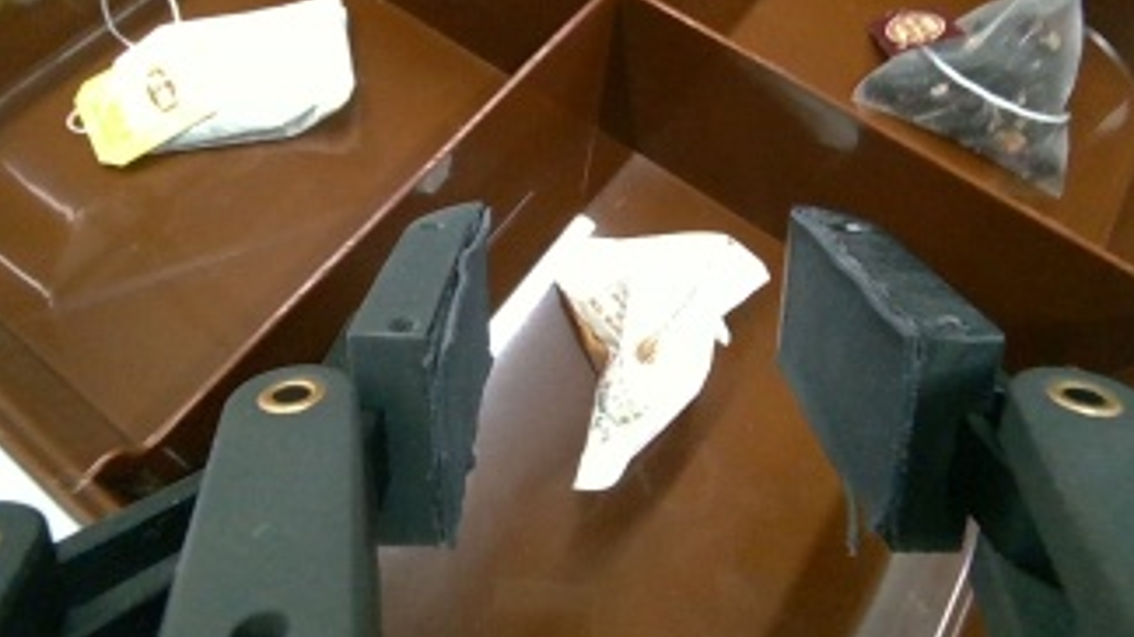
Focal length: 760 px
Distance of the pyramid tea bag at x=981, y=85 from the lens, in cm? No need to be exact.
19 cm from the camera.

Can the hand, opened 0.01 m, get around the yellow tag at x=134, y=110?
no

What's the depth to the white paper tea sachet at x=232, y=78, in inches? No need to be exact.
Estimated at 7 in.

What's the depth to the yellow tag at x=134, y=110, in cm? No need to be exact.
I'd estimate 18 cm.

